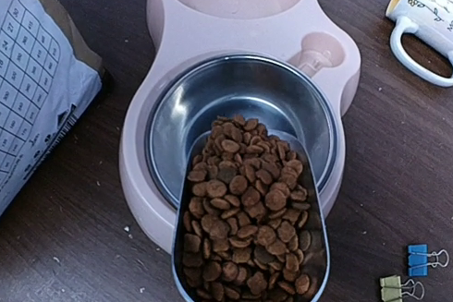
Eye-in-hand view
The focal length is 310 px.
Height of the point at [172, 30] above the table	2 inches
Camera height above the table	9 inches
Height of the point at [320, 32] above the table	2 inches
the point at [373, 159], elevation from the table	0 inches
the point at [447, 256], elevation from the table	0 inches
